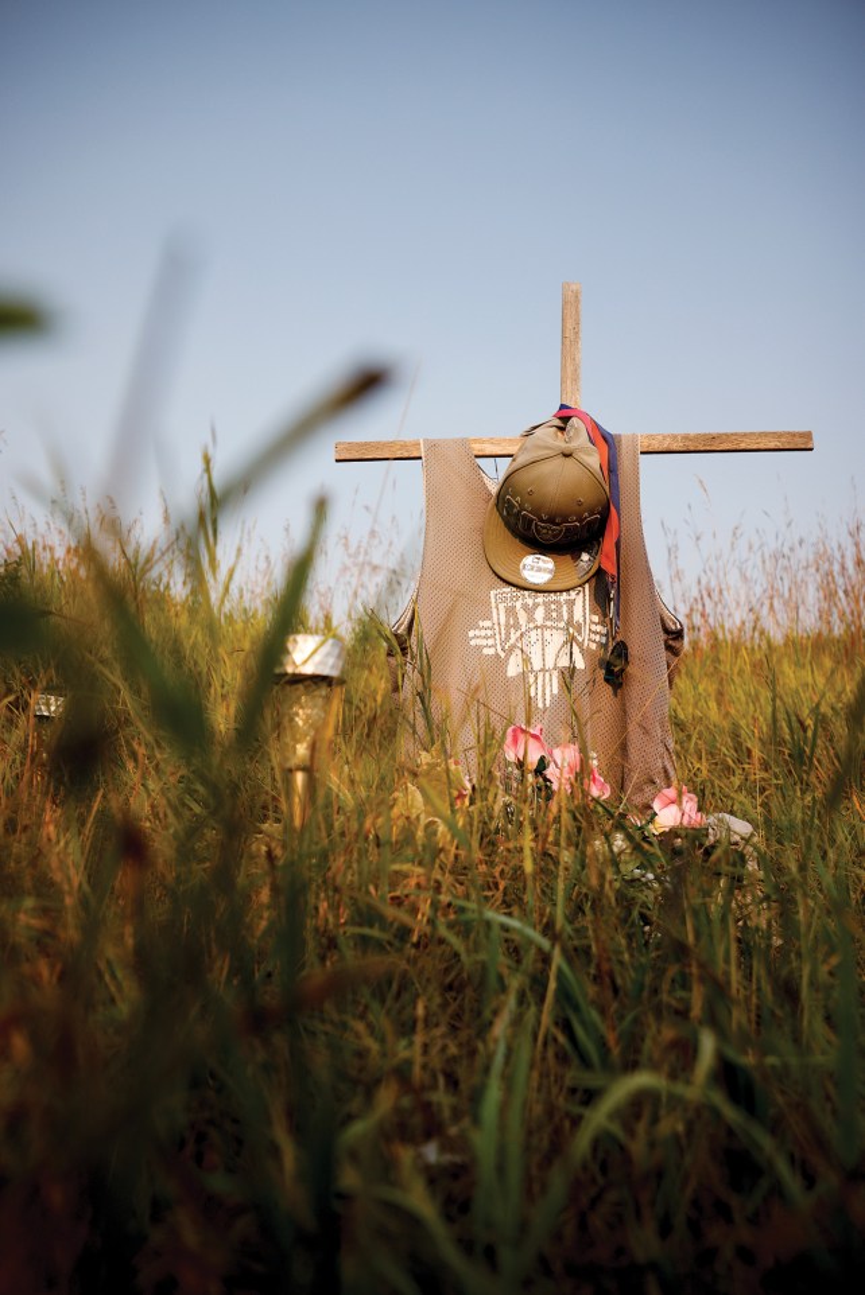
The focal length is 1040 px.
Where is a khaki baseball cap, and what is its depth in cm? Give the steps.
Pixel: (549, 510)
Opposite edges: (531, 588), (569, 419)
Size in the image = sqrt((569 - 531)**2 + (588 - 419)**2) = 173 px
Actual size ~ 26.6 cm
Distance = focal length * actual size / size in the image = 1040 * 26.6 / 173 = 159.9 cm
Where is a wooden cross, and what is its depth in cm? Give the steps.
Pixel: (573, 400)
Opposite edges: (338, 440), (807, 432)
Size in the image = sqrt((807 - 338)**2 + (440 - 432)**2) = 469 px
Actual size ~ 78.1 cm
Distance = focal length * actual size / size in the image = 1040 * 78.1 / 469 = 173.2 cm
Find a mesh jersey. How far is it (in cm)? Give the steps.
Pixel: (536, 641)
Opposite edges: (423, 444), (668, 784)
Size in the image = sqrt((668 - 423)**2 + (784 - 444)**2) = 419 px
Actual size ~ 64.3 cm
Distance = focal length * actual size / size in the image = 1040 * 64.3 / 419 = 159.6 cm
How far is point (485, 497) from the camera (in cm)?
170.2
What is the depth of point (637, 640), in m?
1.58
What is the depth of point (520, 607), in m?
1.63
